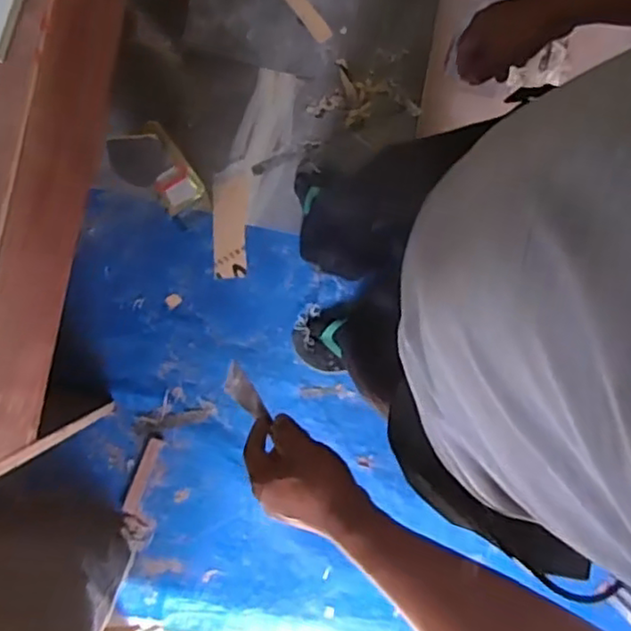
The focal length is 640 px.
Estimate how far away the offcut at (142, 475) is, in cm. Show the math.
Edges: (156, 434), (130, 515)
Physical size ~ 16.9 cm
Size in the image = sqrt((156 - 130)**2 + (515 - 434)**2) = 85 px
Depth = focal length * physical size / size in the image = 640 * 16.9 / 85 = 127.2 cm
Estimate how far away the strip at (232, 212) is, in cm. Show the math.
Edges: (233, 162), (226, 279)
Physical size ~ 25.2 cm
Size in the image = sqrt((233 - 226)**2 + (279 - 162)**2) = 117 px
Depth = focal length * physical size / size in the image = 640 * 25.2 / 117 = 137.8 cm
